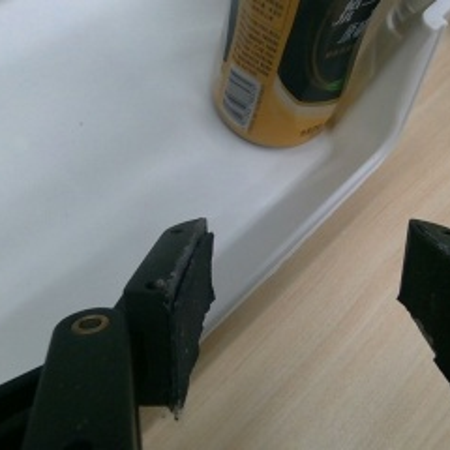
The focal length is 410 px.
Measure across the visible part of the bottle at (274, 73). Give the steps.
True size ≈ 5.5 cm
Edges: (218, 73), (349, 73)
Size in the image = 349 - 218 = 131 px
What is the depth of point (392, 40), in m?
0.14
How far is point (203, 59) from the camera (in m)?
0.20
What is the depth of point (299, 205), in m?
0.19
